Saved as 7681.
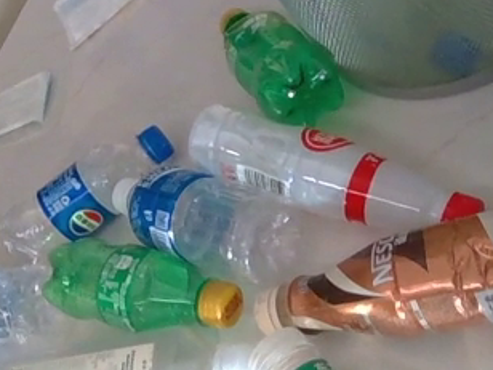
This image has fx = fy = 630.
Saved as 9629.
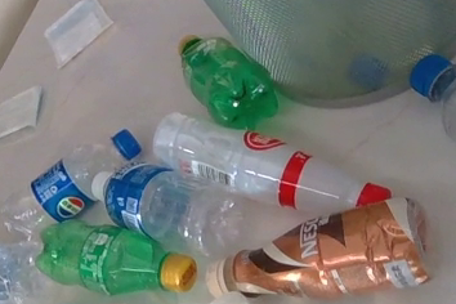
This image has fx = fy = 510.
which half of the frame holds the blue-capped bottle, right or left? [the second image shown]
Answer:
Left.
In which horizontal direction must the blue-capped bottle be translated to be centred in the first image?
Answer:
Right.
